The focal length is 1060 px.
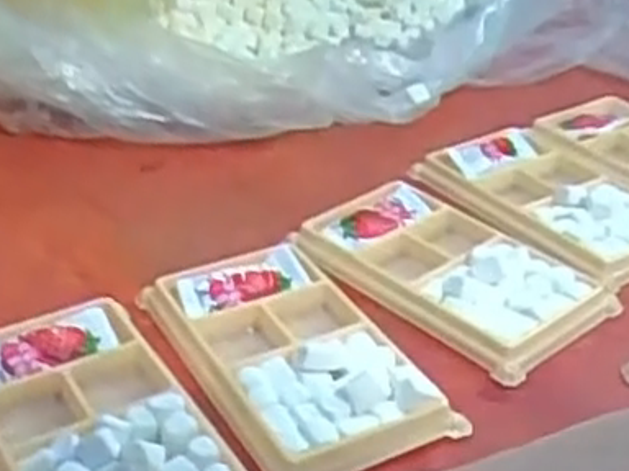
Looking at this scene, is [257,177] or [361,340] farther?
[257,177]

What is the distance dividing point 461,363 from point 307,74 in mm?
187

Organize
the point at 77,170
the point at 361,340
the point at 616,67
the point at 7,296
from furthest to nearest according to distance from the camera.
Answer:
the point at 616,67 → the point at 77,170 → the point at 7,296 → the point at 361,340

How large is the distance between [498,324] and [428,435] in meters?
0.07

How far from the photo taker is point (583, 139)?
1.931 feet

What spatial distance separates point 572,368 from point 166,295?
0.563ft

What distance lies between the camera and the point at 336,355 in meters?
0.41

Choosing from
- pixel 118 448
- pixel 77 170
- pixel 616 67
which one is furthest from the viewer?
pixel 616 67

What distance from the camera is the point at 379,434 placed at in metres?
0.38

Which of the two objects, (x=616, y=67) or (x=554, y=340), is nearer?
(x=554, y=340)

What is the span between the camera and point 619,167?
56.8cm

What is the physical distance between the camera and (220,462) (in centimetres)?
36.7

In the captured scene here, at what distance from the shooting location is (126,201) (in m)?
0.53

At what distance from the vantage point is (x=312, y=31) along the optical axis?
0.68 m

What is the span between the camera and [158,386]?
41.9 centimetres

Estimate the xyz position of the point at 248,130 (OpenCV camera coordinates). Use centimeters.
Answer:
(-3.6, -5.8, 57.6)

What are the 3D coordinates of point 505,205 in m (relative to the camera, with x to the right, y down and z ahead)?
(0.095, -0.015, 0.525)

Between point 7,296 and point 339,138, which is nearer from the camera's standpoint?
point 7,296

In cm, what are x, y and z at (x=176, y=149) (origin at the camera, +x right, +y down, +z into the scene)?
(-7.5, -4.7, 57.3)

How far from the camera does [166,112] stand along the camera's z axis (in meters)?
0.56

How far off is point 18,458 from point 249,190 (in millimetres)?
223

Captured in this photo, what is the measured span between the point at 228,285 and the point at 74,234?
94 mm

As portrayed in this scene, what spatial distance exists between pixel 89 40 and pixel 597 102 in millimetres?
298
